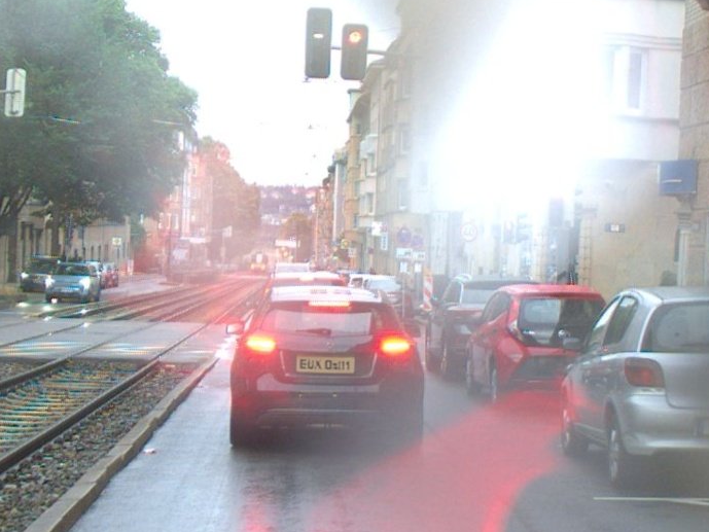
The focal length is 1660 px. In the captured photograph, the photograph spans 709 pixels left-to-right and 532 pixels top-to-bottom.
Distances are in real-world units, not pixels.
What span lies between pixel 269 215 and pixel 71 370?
12207mm

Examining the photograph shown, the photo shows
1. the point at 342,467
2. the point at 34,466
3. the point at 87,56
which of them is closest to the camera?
the point at 34,466

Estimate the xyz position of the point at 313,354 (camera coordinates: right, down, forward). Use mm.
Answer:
(-363, 739, 14526)

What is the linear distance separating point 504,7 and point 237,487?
47.8 meters

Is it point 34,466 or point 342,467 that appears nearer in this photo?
point 34,466

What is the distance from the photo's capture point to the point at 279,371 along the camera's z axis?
14.6 m

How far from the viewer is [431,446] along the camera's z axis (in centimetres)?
1464

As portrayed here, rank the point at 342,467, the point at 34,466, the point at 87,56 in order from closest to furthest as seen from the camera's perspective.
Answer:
1. the point at 34,466
2. the point at 342,467
3. the point at 87,56

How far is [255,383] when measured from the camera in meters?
14.6

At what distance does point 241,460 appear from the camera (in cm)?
1413

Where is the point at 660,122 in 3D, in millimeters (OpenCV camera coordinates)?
(8322, -3693, 45315)

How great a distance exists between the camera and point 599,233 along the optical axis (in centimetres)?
4529

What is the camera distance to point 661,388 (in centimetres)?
1244

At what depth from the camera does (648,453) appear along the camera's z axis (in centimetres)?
1250

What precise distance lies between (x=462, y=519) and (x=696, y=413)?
249 centimetres

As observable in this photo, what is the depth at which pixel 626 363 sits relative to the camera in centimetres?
1255

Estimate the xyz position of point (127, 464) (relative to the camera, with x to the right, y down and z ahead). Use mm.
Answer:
(-1788, 1487, 13012)

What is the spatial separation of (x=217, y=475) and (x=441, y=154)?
56.6 m

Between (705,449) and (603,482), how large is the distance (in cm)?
81

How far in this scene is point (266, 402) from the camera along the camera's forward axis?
1453cm

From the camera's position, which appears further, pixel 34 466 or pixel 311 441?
pixel 311 441

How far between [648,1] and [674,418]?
34.2 meters

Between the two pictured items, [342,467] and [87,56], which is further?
[87,56]
